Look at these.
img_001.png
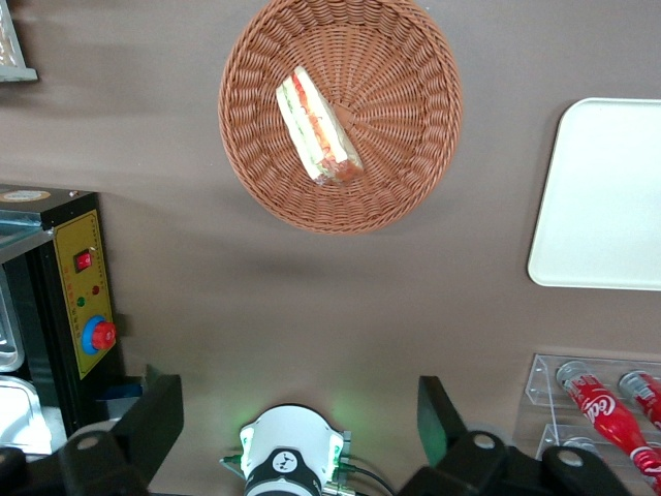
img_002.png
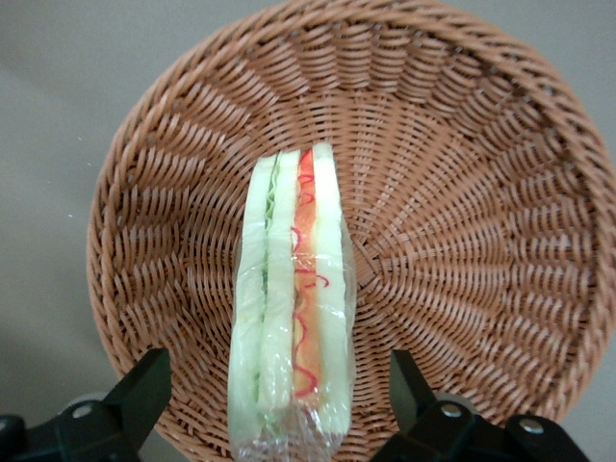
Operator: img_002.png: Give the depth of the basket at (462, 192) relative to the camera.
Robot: Somewhere near 9.3 in.
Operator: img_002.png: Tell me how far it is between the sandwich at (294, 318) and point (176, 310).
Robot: Just about 5.0 in.
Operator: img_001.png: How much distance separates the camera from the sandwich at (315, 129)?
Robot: Around 17.7 in.
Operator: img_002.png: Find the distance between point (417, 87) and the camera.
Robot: The depth is 8.6 in.
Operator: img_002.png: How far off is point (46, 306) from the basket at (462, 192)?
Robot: roughly 11.8 in
